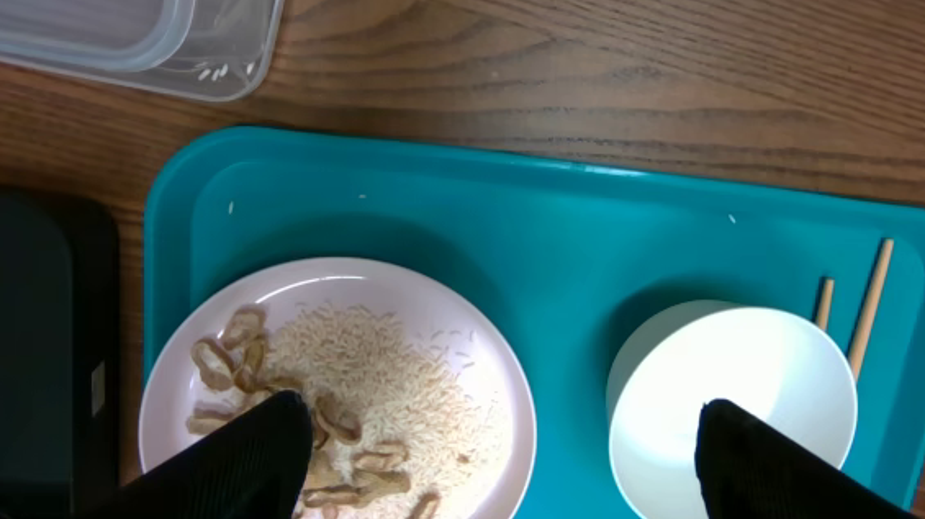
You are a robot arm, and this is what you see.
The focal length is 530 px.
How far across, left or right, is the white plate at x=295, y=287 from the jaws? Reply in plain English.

Estimate: 0.100 metres left.

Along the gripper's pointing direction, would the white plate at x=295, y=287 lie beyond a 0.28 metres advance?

no

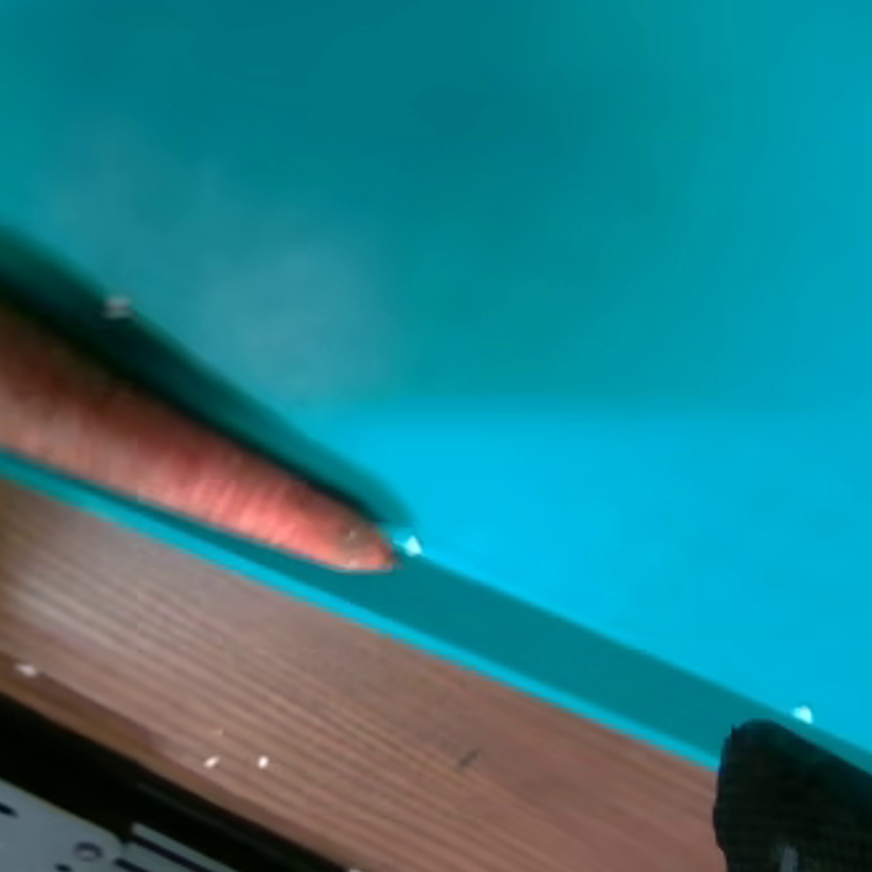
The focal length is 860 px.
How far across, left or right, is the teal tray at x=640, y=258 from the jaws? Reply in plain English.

Estimate: 0.061 metres right.

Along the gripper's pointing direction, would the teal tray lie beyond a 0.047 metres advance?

yes

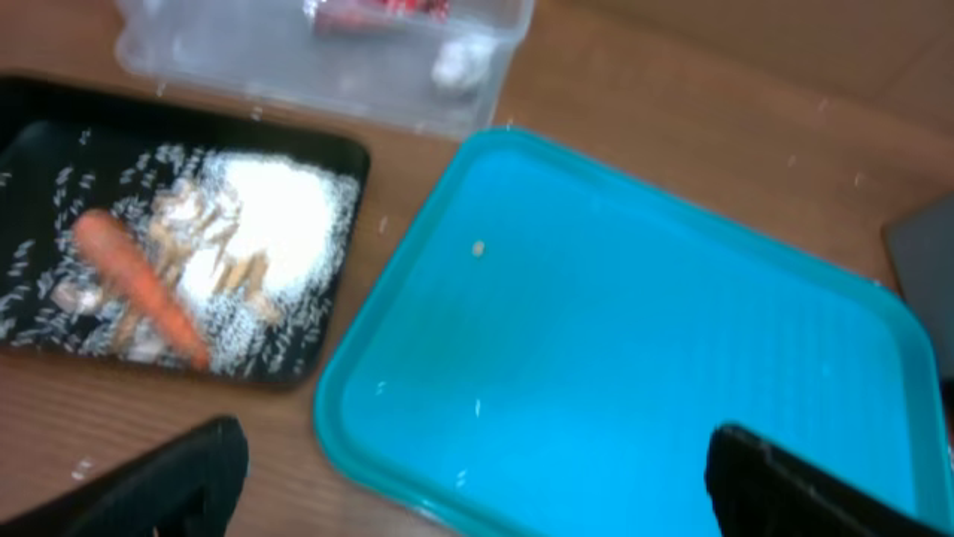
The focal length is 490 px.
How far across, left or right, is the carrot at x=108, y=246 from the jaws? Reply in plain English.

Estimate: 0.219 metres left.

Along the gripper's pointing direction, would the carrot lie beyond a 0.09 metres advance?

yes

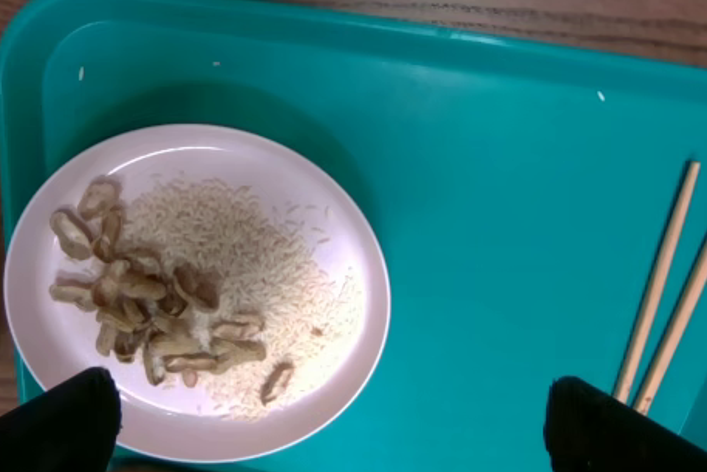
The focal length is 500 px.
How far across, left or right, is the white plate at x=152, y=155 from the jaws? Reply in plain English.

Estimate: 0.085 metres left.

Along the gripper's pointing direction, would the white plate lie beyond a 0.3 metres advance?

no

